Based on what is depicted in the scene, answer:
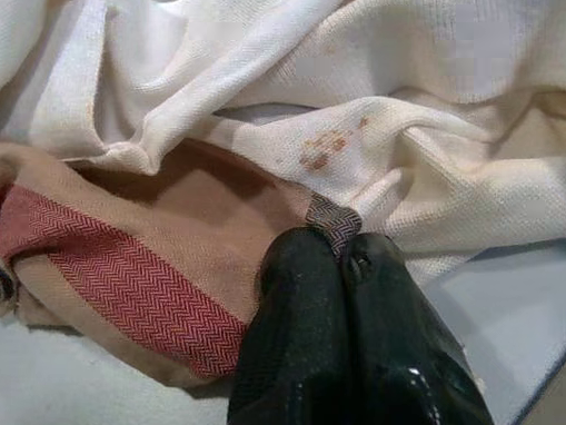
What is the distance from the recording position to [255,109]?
0.362ft

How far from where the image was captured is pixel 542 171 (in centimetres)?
9.6

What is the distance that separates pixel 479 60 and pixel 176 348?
0.260ft

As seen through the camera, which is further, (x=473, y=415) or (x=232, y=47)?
(x=232, y=47)

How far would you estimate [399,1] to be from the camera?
83 mm

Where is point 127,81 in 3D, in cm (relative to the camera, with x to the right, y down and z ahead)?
(-3.8, -3.2, 11.1)

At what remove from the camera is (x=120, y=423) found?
100mm

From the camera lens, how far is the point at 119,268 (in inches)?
3.49

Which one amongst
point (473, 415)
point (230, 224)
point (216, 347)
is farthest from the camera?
point (230, 224)

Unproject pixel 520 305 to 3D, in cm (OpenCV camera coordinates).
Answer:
(5.4, 2.1, 10.0)

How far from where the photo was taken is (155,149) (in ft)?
0.325

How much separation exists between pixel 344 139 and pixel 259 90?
26 mm

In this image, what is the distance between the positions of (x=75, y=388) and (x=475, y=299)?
9.5cm

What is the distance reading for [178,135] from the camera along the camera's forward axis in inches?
3.86

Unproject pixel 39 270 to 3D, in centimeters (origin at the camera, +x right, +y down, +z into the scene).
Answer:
(-4.9, 1.2, 9.3)

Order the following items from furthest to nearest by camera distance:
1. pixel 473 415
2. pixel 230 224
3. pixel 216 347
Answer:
1. pixel 230 224
2. pixel 216 347
3. pixel 473 415

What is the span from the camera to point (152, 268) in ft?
0.288

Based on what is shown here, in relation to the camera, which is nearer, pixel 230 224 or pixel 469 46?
pixel 469 46

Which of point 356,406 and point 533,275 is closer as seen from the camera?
point 356,406

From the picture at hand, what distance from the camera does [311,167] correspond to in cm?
9.4

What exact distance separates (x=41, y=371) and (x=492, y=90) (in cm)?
12.0

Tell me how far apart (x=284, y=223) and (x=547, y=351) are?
6.1 cm
